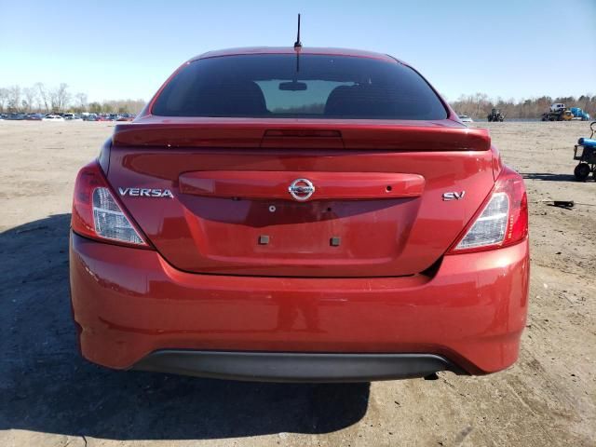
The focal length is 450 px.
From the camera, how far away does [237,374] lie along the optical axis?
1.73m

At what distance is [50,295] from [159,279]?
2.29 metres

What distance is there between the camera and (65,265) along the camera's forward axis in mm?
4082

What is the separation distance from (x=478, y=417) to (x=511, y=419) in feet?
0.52

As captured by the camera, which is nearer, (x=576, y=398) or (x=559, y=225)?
(x=576, y=398)

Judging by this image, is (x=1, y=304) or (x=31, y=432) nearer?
(x=31, y=432)

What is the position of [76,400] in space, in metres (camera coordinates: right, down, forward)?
(-1.13, 0.91, 2.29)

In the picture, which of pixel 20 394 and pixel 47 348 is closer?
pixel 20 394

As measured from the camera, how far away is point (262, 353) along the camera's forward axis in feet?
5.60

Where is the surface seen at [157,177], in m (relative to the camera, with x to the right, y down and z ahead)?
(-0.52, -0.17, 1.68)

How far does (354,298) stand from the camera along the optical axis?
1661 mm

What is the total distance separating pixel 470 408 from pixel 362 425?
0.58m

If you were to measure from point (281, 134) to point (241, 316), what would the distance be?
0.69 meters

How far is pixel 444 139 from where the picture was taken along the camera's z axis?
1.68 metres

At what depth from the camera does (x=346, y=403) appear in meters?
2.32

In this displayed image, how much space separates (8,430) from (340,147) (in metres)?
2.00

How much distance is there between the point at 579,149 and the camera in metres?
16.9

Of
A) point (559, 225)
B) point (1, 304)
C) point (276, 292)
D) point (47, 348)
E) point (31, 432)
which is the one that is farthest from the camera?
point (559, 225)

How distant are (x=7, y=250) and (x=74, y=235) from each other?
132 inches

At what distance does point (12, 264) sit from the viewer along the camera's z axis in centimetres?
409

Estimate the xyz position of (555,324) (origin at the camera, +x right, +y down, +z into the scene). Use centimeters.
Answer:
(184, 72, 320)

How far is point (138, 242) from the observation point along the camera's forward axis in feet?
5.62

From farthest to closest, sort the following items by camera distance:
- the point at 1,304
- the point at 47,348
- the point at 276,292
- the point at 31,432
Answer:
the point at 1,304 > the point at 47,348 > the point at 31,432 > the point at 276,292
